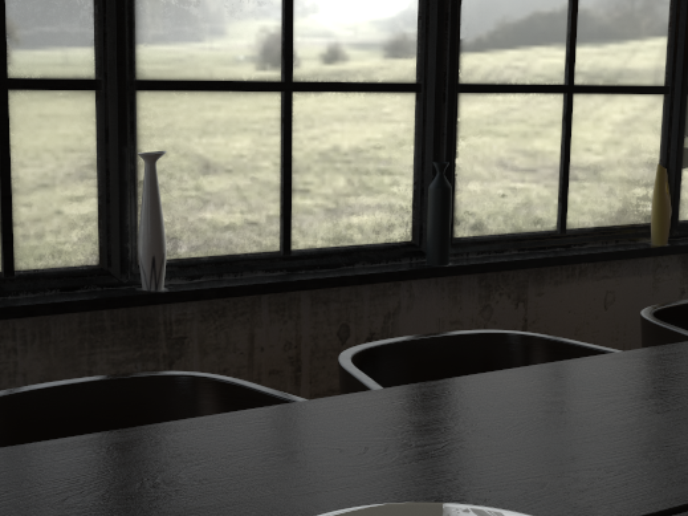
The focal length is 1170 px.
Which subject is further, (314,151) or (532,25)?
(532,25)

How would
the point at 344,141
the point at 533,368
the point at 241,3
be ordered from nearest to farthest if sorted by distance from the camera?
1. the point at 533,368
2. the point at 241,3
3. the point at 344,141

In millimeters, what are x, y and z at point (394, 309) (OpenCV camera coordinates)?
(170, 175, 3963)

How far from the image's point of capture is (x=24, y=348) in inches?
131

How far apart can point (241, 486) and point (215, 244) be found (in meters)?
1.86

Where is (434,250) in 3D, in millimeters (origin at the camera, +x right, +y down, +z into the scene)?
(306, -27, 3986)

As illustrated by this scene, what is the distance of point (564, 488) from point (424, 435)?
339mm

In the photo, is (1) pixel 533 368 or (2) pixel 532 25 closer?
(1) pixel 533 368

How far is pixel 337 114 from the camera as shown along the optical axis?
385 centimetres

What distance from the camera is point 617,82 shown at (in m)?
4.48

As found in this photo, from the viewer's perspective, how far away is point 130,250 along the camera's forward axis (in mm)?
3519

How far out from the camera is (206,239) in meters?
3.67

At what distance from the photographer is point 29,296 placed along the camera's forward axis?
3.36 m

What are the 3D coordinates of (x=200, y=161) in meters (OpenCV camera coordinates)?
(-0.44, -0.30, 3.62)

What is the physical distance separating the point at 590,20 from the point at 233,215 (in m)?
1.60

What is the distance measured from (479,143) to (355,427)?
2145 mm

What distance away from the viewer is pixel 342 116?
12.7 feet

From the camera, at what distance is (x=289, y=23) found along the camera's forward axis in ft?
12.1

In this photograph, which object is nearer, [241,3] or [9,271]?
[9,271]

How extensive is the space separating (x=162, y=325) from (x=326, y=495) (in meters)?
1.76

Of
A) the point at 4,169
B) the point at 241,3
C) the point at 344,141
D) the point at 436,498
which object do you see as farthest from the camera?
the point at 344,141

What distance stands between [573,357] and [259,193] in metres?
1.24

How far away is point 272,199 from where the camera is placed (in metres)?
3.77
